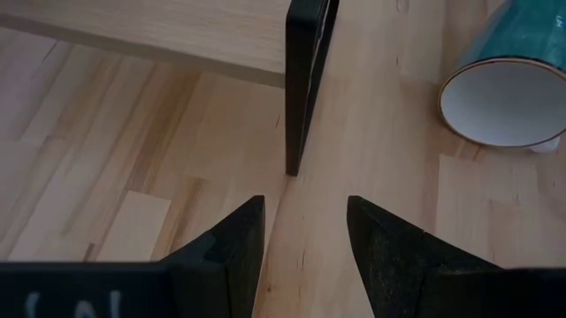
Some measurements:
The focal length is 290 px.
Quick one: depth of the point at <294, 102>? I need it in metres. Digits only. 0.14
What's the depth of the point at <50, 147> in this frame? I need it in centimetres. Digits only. 27
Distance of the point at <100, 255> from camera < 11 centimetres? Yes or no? no
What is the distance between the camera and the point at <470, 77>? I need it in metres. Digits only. 0.23
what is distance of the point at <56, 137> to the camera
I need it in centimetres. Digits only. 27
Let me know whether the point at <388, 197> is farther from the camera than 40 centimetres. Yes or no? no
